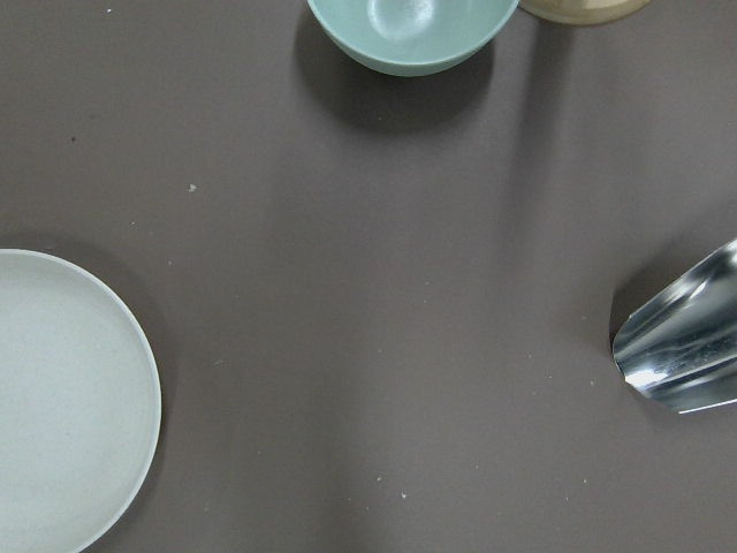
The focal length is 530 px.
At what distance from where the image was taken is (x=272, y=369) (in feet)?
1.148

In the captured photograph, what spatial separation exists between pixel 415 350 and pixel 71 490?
23.8cm

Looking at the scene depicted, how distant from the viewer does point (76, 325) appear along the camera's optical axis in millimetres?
345

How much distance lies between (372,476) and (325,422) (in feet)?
0.153

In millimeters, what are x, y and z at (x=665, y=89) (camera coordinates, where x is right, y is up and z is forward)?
(200, 125, 358)

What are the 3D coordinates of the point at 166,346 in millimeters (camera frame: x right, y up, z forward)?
(-134, -47, 351)

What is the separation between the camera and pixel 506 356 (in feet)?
1.146

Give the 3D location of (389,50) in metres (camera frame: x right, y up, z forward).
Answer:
(0.014, 0.149, 0.353)

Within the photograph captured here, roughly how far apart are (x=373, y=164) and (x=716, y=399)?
0.256 metres

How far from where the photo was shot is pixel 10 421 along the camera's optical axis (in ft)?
1.124

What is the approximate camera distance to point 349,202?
13.97 inches

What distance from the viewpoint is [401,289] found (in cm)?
35.2

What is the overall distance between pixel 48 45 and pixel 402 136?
0.819 feet

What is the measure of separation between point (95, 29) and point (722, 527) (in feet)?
1.750

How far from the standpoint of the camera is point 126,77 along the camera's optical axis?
360 millimetres

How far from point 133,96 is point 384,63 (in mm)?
174

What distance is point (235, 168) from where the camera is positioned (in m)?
0.356

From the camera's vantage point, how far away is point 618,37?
36.0cm
